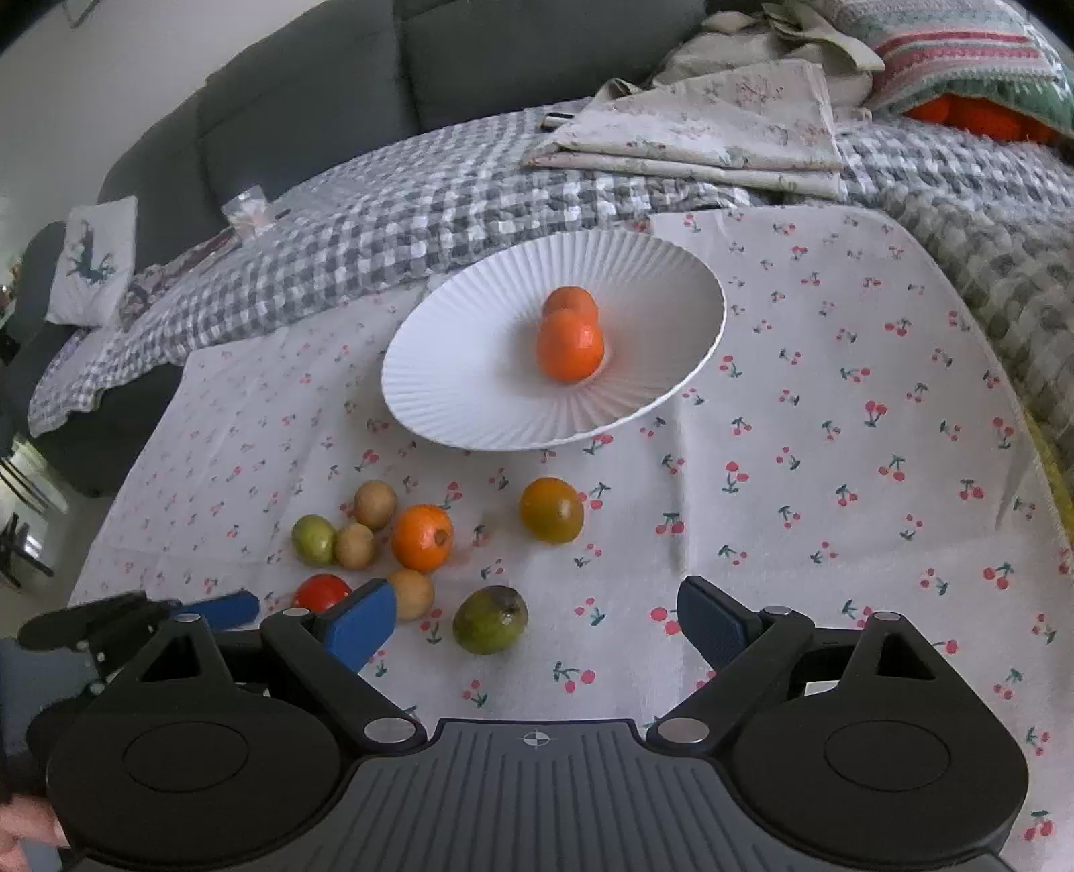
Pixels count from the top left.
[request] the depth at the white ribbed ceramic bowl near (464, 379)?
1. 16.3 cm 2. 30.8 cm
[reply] 2
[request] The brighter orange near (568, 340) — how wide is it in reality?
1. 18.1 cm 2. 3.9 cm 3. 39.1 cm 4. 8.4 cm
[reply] 2
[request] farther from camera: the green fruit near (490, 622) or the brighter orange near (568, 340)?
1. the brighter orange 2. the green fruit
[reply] 1
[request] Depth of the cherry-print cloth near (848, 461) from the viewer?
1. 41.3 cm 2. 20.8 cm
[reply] 2
